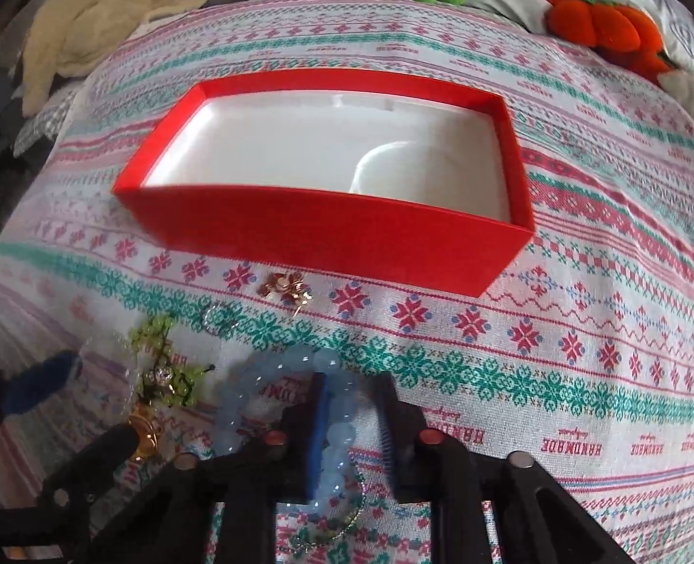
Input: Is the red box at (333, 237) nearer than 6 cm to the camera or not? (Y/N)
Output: N.
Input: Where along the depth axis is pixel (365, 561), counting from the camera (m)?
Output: Maybe 0.080 m.
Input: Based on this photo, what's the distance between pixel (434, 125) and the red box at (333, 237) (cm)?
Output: My estimate is 8.0 cm.
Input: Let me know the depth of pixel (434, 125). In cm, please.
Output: It's about 12.8 cm away.
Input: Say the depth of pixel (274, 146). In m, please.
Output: It's about 0.132 m away.
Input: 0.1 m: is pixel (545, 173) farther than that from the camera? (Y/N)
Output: Y.
